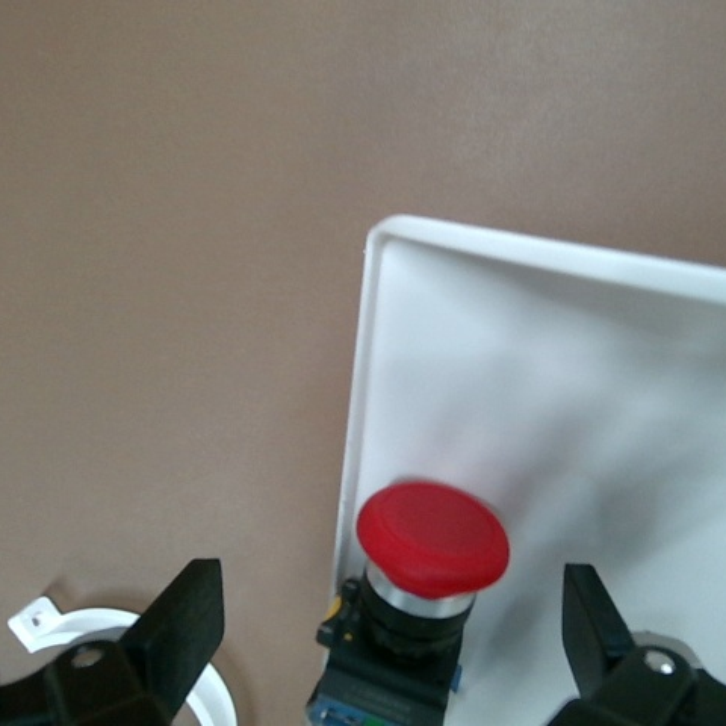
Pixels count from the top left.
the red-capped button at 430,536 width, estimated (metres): 0.040
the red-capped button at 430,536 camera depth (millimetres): 154
